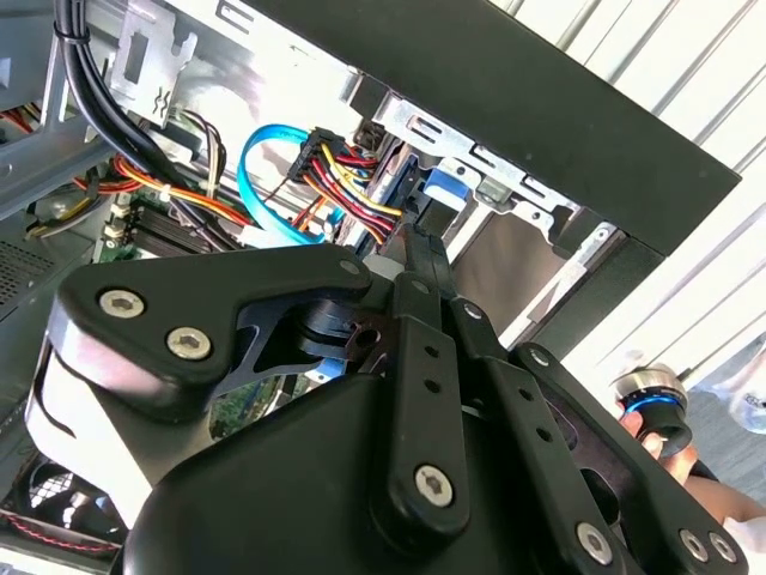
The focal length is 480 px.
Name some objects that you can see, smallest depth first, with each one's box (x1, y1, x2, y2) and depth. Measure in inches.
blue ribbon cable: [237, 125, 342, 246]; 6.8 in
black cable bundle: [55, 0, 238, 252]; 7.9 in
black computer fan: [13, 456, 127, 544]; 13.7 in
clear plastic bag: [694, 334, 766, 435]; 26.3 in

